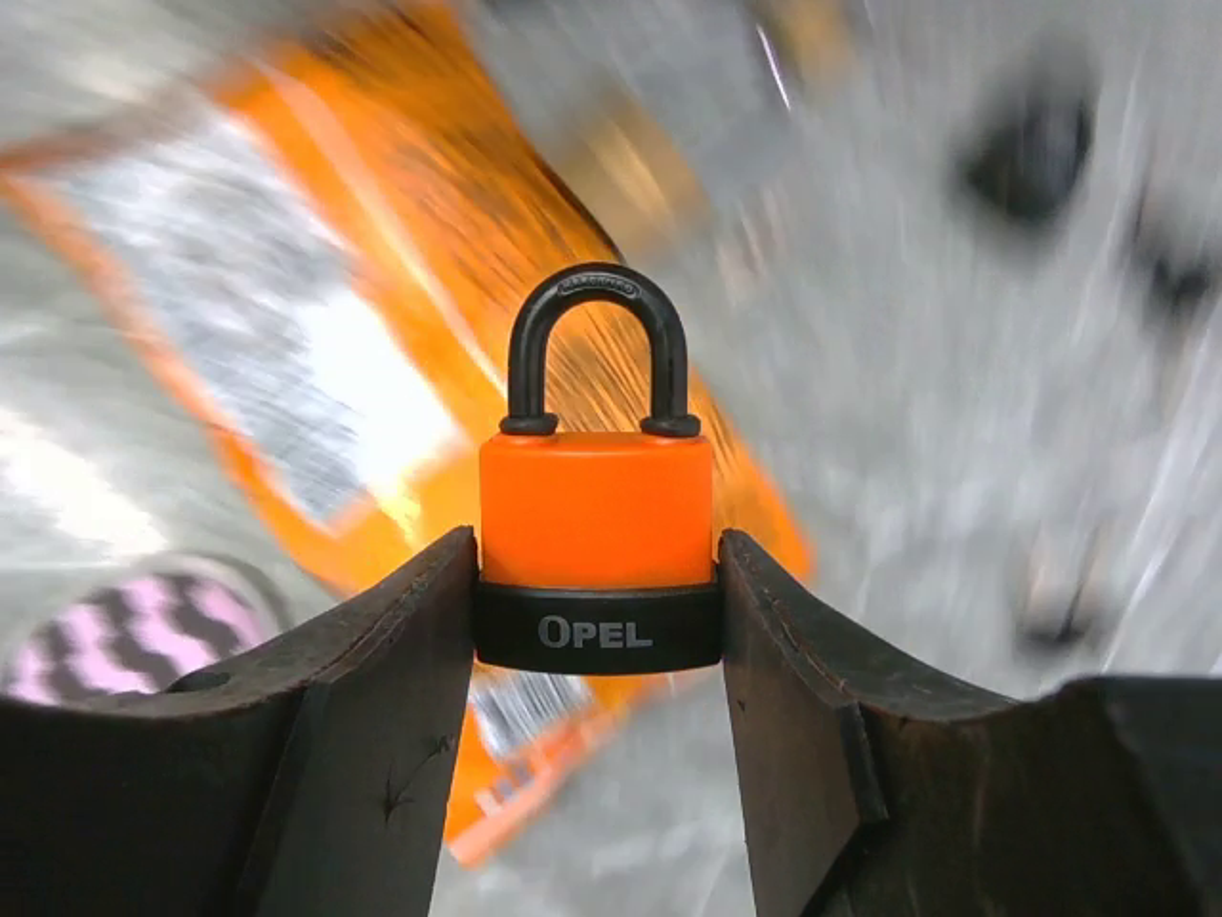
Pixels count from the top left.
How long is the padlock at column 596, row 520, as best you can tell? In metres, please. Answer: 0.070 m
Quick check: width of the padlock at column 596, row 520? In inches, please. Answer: 1.6 in
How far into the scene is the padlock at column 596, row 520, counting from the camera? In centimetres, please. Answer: 12.9 cm
